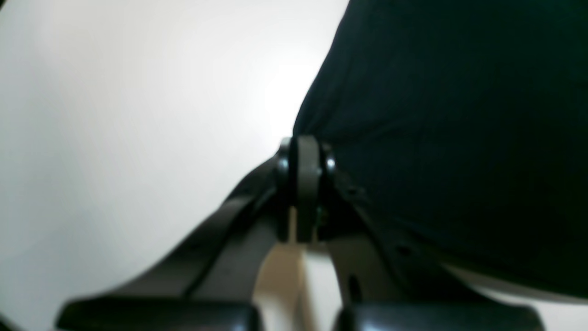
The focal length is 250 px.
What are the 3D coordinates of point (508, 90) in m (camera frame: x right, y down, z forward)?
(0.148, -0.054, 0.174)

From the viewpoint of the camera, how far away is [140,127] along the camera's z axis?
0.525ft

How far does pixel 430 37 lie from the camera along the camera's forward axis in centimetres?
18.2

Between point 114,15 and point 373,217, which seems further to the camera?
point 114,15

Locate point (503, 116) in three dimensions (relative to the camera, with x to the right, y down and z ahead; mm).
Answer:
(141, -36, 170)

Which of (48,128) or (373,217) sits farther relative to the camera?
(48,128)

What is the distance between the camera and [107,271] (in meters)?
0.138

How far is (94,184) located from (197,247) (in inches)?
5.20

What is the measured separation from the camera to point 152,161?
0.154 m

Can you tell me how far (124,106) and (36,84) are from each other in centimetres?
6.7

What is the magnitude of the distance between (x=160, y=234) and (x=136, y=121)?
0.075 m

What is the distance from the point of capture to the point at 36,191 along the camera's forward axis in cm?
14.7

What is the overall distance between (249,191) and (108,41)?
0.183 m

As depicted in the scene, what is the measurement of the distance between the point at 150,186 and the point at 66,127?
7.1 cm

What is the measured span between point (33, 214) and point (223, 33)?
0.166 meters

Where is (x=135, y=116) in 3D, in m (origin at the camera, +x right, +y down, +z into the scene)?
(-0.107, -0.033, 0.162)

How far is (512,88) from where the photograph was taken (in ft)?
0.571

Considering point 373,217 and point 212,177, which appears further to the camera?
point 212,177

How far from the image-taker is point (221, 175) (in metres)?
0.154

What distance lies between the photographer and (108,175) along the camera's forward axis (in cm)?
15.1

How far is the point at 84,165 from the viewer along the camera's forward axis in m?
0.152
